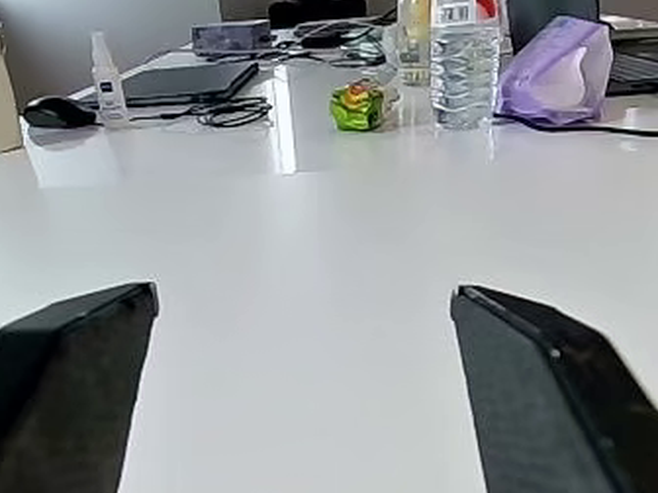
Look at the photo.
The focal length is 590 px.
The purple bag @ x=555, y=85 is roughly 9.9 cm across.
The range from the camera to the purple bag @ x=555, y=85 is 57.5 cm.
